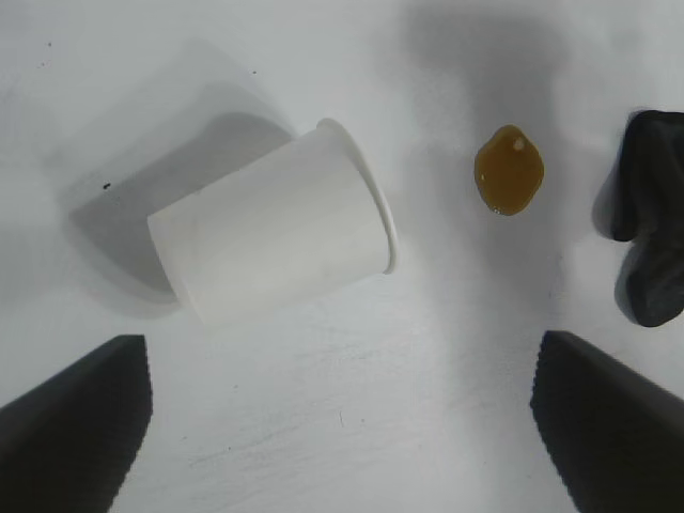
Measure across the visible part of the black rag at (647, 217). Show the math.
Physical size: about 13.0 cm
Edges: (647, 110), (647, 326)
Size in the image = 326 - 110 = 216 px
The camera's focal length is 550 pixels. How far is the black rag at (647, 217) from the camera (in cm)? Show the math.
Depth = focal length * physical size / size in the image = 550 * 13.0 / 216 = 33.1 cm
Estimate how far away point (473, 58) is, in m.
0.28
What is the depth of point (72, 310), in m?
0.21
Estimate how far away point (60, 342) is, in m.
0.21
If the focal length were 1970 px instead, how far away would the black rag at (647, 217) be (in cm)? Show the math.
Depth = focal length * physical size / size in the image = 1970 * 13.0 / 216 = 118.6 cm
